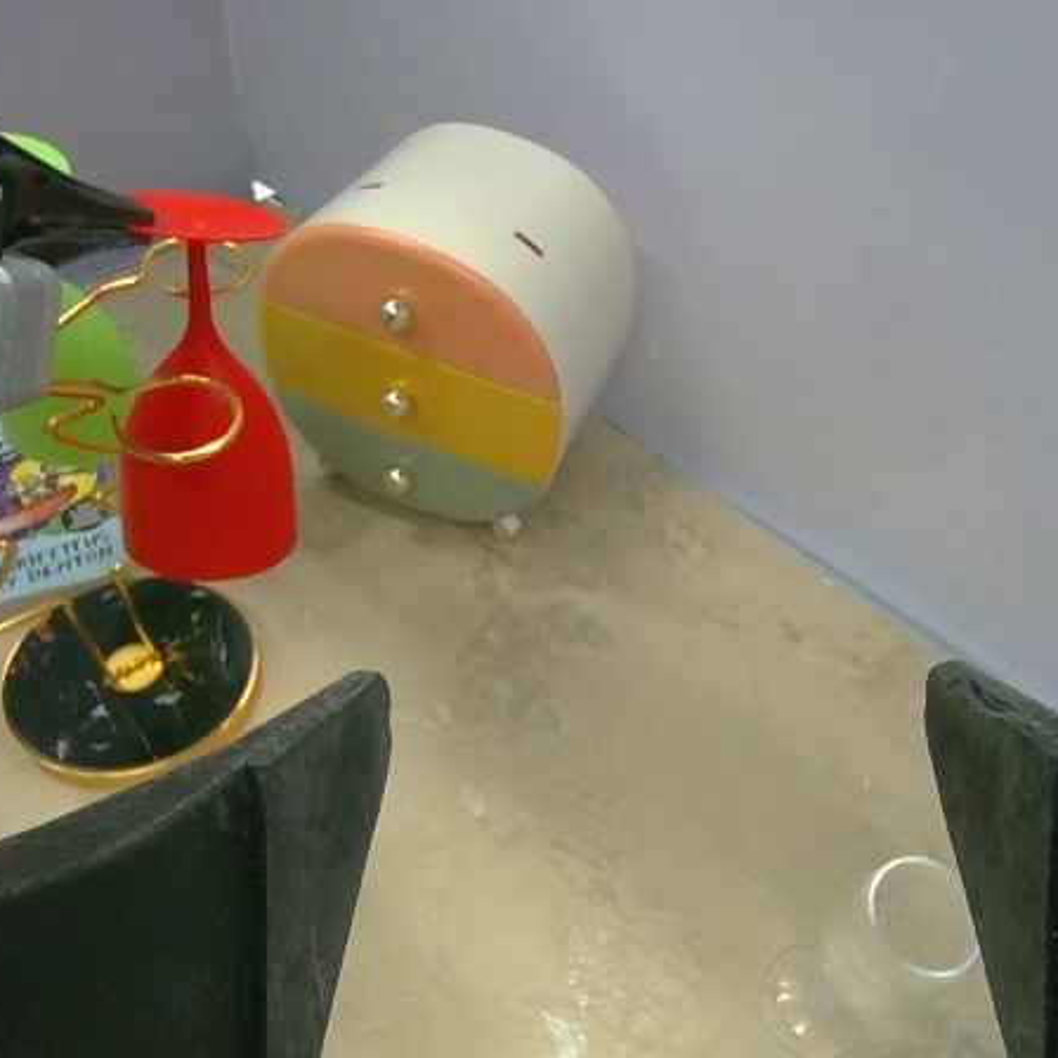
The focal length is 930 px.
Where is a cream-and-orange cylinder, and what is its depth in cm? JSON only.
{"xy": [447, 312], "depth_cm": 58.5}
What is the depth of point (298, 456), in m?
0.774
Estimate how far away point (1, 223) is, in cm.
24.7
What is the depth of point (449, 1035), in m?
0.537
